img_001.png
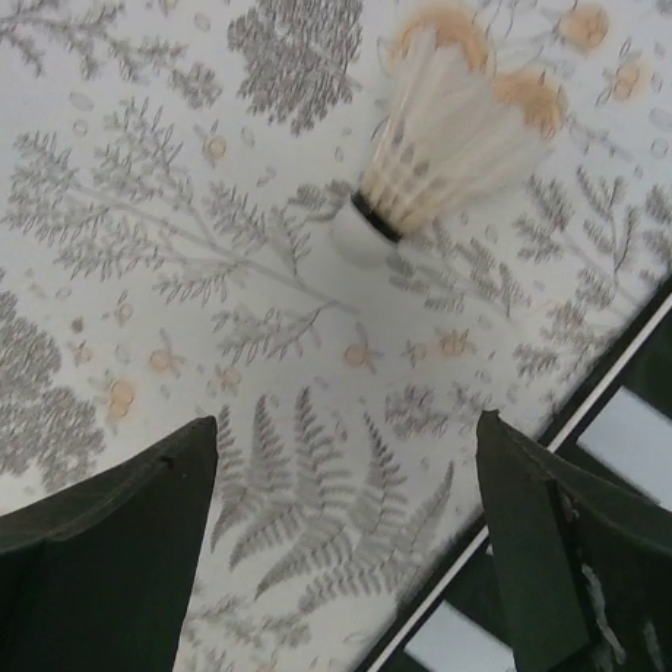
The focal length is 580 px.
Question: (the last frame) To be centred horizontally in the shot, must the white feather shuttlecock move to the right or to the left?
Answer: left

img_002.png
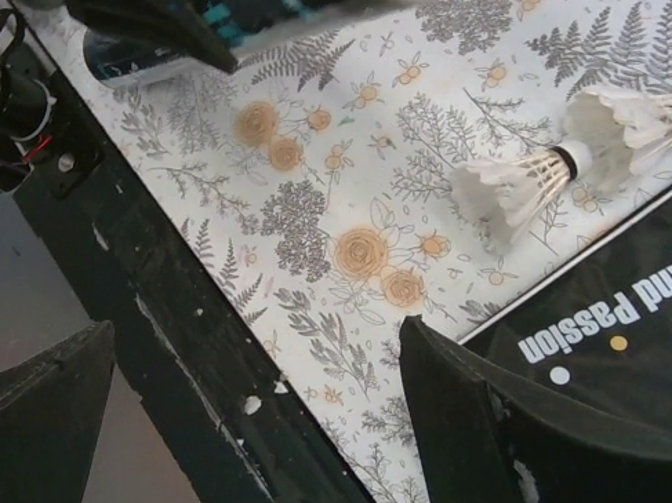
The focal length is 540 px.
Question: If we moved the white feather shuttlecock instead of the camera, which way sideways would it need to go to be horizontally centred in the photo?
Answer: left

